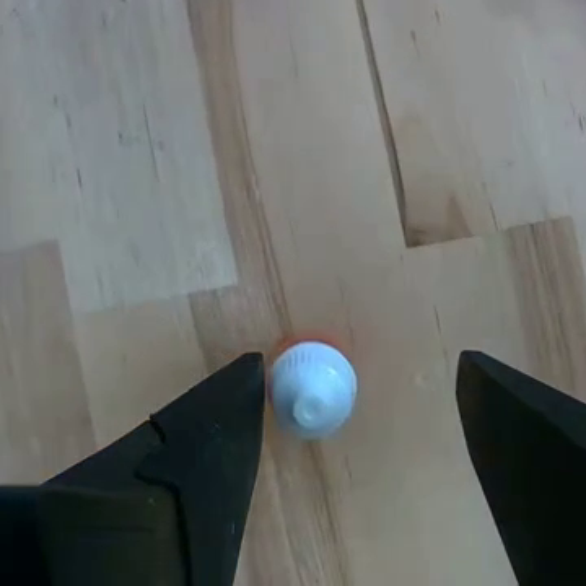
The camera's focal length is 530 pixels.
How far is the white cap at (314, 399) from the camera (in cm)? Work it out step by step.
Real size: about 1.8 cm
Opposite edges: (314, 342), (314, 437)
Size in pixels = 437 - 342 = 95 px
Depth = focal length * real size / size in pixels = 530 * 1.8 / 95 = 10.0 cm
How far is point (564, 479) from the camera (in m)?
0.070
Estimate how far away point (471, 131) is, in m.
0.136
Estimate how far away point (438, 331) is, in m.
0.135
